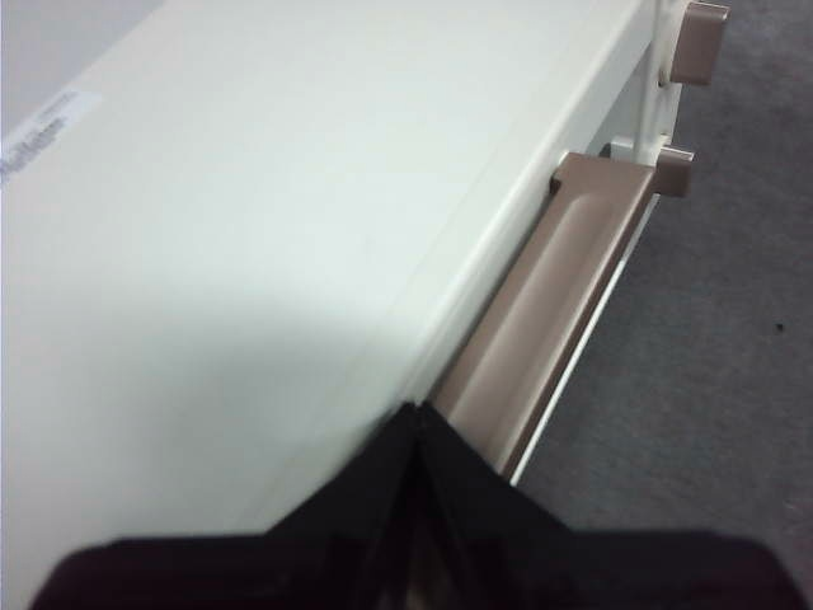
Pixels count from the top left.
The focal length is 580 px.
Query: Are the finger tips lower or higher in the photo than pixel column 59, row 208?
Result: lower
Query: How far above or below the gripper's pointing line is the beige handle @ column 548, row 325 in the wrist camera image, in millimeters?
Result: 15 mm up
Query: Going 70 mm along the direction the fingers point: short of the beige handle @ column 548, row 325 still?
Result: no
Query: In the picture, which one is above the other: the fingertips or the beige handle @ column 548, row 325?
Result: the beige handle @ column 548, row 325
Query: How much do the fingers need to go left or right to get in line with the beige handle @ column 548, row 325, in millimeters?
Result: 32 mm to the right
